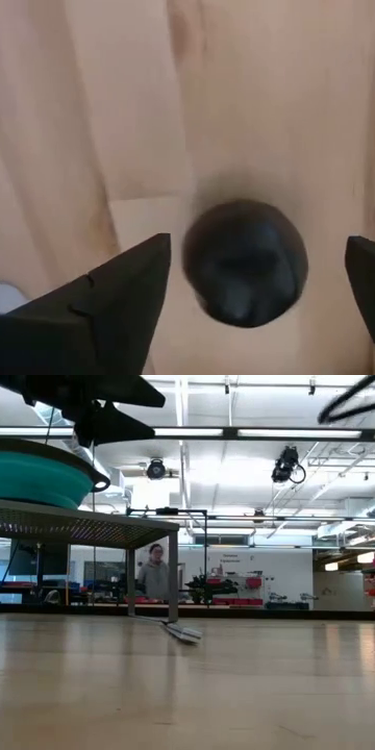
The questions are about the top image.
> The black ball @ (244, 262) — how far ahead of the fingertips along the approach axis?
0.8 inches
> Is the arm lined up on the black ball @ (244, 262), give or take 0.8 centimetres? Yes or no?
no
